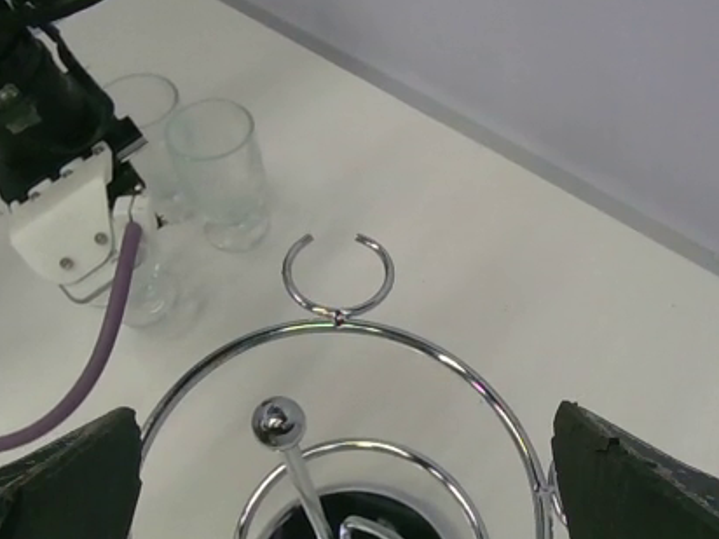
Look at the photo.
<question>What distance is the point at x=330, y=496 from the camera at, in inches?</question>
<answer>17.8 in.</answer>
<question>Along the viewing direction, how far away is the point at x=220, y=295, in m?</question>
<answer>Its depth is about 0.566 m.</answer>
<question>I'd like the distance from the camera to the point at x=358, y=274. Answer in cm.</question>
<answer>About 57.5 cm from the camera.</answer>
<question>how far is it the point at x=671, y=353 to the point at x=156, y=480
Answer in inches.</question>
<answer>Somewhere around 15.6 in.</answer>
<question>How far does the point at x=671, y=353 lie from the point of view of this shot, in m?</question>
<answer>0.517 m.</answer>
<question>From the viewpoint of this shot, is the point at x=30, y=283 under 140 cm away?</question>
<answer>yes</answer>
